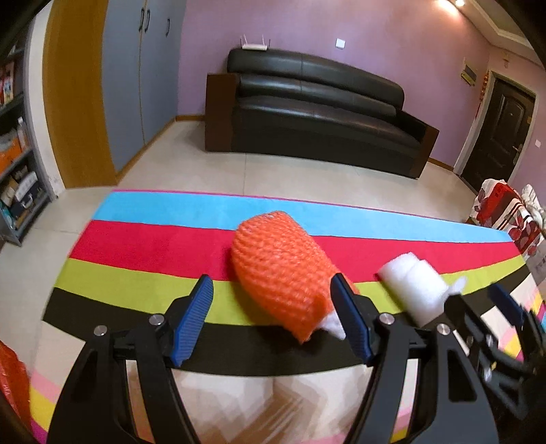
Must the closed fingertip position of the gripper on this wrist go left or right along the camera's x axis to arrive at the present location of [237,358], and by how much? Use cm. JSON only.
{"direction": "left", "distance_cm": 2.6}

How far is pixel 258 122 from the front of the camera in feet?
3.948

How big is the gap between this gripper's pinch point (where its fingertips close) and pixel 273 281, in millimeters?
17

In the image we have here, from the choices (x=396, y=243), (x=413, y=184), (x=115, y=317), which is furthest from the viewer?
(x=413, y=184)

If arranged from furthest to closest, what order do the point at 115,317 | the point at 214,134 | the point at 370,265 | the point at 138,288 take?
1. the point at 214,134
2. the point at 370,265
3. the point at 138,288
4. the point at 115,317

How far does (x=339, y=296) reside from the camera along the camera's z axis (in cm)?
10.0

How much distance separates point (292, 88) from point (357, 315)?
172.9 cm

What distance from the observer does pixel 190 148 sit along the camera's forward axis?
4.401 feet

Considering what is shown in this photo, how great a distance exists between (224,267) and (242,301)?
0.039m

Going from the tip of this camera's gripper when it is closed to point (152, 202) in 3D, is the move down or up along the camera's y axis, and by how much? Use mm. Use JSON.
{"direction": "up", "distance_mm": 64}

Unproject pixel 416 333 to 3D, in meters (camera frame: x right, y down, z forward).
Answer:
(0.062, 0.047, 0.066)

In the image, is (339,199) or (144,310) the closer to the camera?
(144,310)

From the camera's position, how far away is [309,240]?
0.181m

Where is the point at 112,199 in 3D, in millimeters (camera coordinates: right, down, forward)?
(-231, -36, 240)

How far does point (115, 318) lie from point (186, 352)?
0.404 ft

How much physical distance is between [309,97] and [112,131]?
1.417 m

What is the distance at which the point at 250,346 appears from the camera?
5.74 inches

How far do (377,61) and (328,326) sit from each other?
240.6 centimetres

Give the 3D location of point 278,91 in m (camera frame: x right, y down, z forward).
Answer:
(0.054, -1.028, 1.392)

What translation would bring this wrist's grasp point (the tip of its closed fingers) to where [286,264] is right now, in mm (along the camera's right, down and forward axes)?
(11, -5, 24)

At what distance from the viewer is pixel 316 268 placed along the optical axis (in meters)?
0.151

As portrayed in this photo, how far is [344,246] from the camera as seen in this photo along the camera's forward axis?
241mm

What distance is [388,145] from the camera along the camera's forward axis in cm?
134.3

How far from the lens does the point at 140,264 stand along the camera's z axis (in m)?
0.179

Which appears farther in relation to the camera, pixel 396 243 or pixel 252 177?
pixel 252 177

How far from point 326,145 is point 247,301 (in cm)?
137.8

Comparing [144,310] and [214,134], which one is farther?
[214,134]
